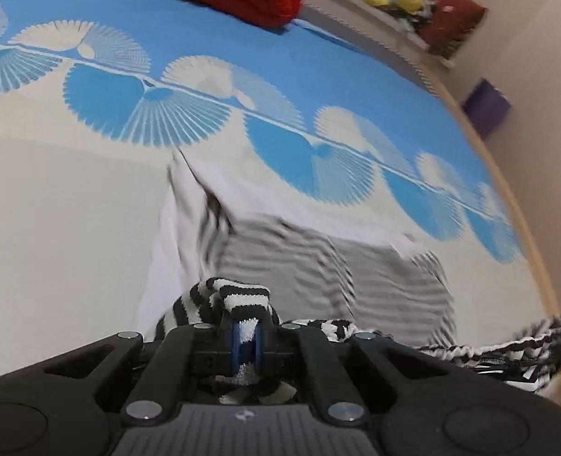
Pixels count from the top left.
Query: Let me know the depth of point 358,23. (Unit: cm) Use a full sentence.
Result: Relative to the camera, point 358,23 sits at a depth of 129.6cm.
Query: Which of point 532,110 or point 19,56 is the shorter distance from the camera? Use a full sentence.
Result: Comparing point 532,110 and point 19,56, the smaller distance from the camera belongs to point 19,56.
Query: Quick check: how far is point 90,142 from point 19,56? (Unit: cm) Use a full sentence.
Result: Taking depth into account, point 90,142 and point 19,56 are 24.9cm apart.
